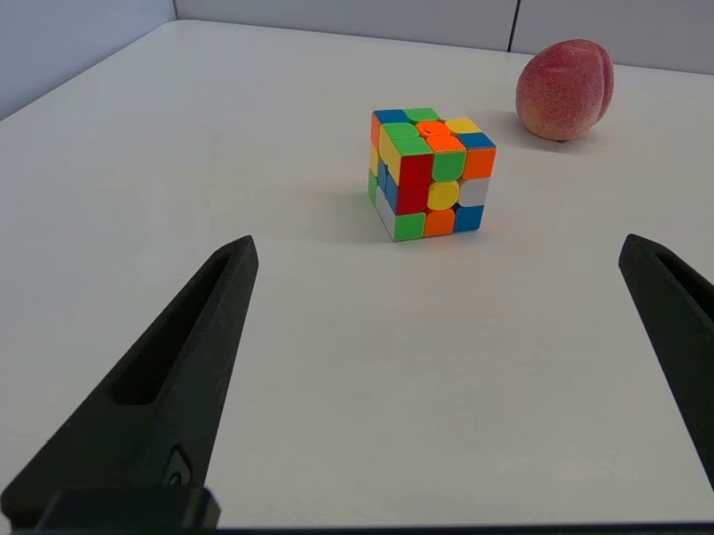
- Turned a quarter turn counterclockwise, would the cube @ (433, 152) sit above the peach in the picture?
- No
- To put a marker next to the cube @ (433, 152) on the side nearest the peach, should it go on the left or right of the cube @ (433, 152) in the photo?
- Right
